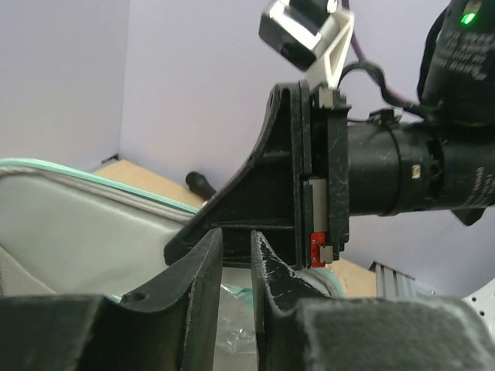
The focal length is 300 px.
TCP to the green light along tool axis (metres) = 0.071
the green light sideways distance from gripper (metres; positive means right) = +0.110
